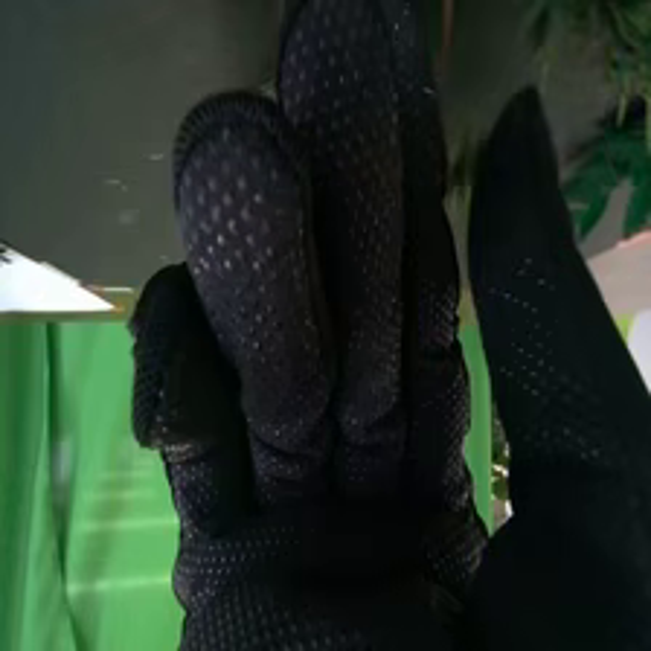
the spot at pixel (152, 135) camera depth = 134 mm
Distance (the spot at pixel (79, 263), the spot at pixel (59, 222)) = 53 mm
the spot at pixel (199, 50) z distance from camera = 105 mm
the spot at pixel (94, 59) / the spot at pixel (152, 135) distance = 29 mm
